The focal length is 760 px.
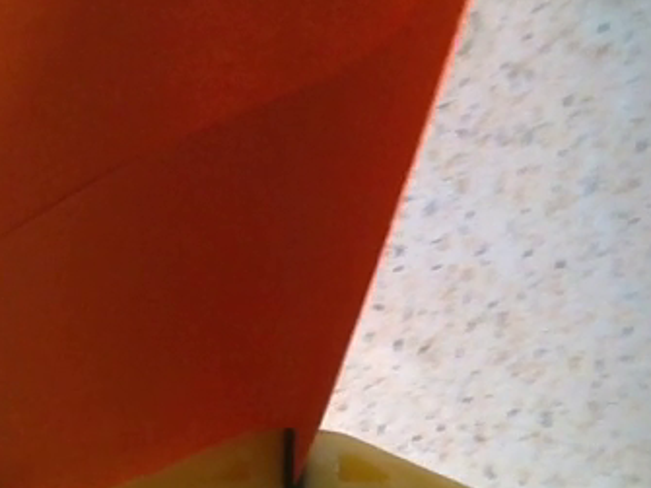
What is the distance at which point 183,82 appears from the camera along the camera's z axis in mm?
95

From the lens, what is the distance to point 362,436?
5.70 inches

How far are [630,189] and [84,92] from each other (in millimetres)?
166

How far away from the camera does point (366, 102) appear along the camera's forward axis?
12.2 centimetres

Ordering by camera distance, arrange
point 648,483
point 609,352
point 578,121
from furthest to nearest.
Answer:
point 648,483, point 609,352, point 578,121

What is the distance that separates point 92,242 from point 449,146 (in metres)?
0.075

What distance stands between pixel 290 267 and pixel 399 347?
3.8 cm

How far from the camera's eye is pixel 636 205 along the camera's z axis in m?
0.214

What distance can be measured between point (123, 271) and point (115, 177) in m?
0.012

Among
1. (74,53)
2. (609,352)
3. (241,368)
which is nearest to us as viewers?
(74,53)

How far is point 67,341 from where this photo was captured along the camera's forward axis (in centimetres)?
9.2

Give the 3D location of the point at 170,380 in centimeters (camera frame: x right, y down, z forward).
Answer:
(-2.1, 1.9, 10.5)

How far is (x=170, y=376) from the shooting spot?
104 millimetres

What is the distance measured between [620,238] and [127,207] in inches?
6.24

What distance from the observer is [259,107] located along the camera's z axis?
4.17 inches

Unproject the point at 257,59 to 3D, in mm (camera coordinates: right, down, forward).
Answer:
(-10, -26, 104)

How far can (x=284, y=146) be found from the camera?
111 millimetres

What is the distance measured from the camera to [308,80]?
11.1 centimetres

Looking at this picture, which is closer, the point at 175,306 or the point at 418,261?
the point at 175,306

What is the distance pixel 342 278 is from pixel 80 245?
0.050 metres

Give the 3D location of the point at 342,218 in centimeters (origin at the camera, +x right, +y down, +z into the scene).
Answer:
(0.3, -0.4, 12.4)

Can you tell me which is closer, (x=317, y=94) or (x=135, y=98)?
(x=135, y=98)

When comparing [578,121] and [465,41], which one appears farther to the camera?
[578,121]
